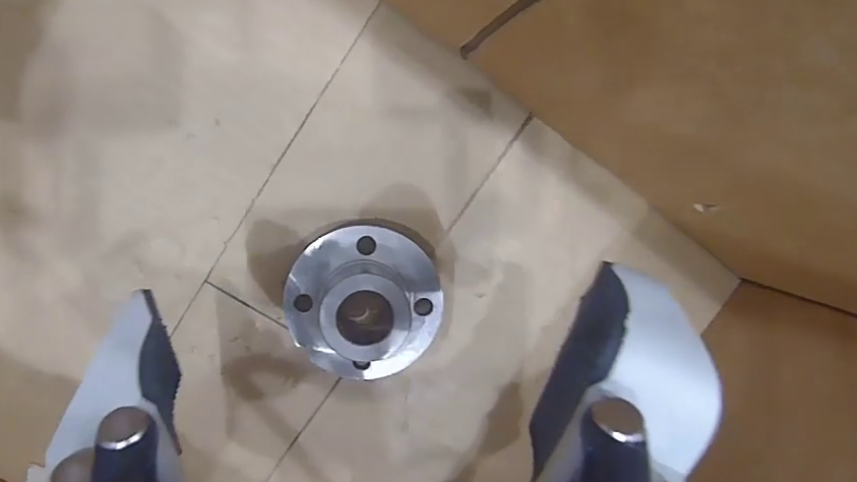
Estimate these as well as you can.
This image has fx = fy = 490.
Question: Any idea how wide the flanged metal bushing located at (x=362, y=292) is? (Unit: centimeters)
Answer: Roughly 5.4 cm.

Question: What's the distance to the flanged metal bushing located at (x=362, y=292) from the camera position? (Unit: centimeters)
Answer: Roughly 15.8 cm.

